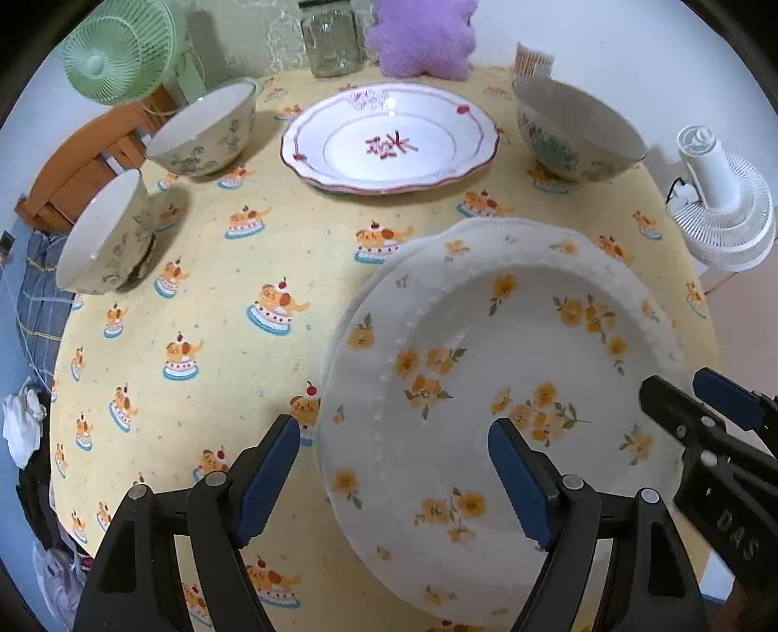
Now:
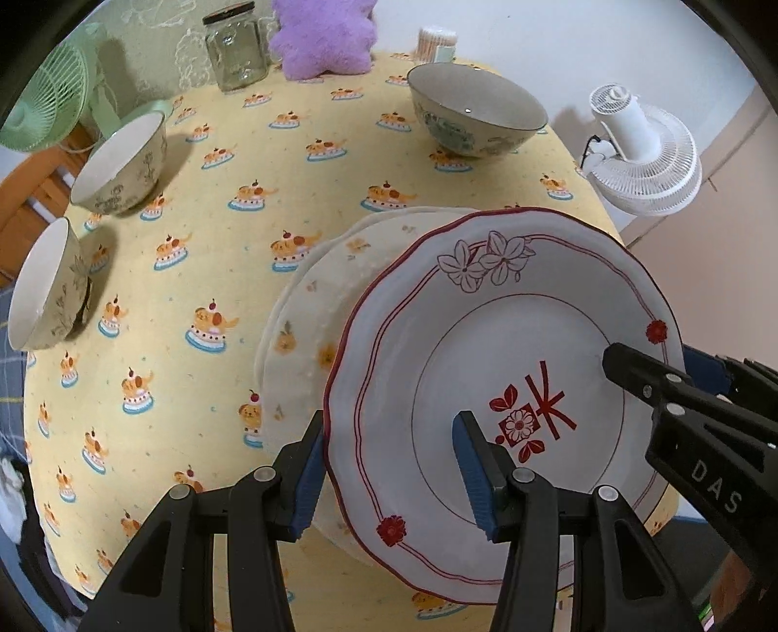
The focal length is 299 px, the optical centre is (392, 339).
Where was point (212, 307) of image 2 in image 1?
[282, 286]
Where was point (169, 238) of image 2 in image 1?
[246, 209]
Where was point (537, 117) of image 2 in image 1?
[638, 147]
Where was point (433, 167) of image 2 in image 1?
[531, 184]
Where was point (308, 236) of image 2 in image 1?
[397, 231]
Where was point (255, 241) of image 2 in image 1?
[339, 227]
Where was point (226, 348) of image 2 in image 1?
[290, 332]
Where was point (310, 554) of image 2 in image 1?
[329, 567]
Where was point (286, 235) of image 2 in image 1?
[374, 225]
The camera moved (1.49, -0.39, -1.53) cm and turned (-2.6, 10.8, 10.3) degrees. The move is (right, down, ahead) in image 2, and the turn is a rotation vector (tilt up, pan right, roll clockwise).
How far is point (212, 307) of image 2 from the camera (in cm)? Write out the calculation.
In image 1: (282, 286)
Lens distortion: too large to triangulate
Depth by eye ≈ 18.4 cm
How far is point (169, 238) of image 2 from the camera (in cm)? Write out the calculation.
In image 1: (246, 209)
Lens distortion: too large to triangulate
Depth by eye ≈ 19.6 cm
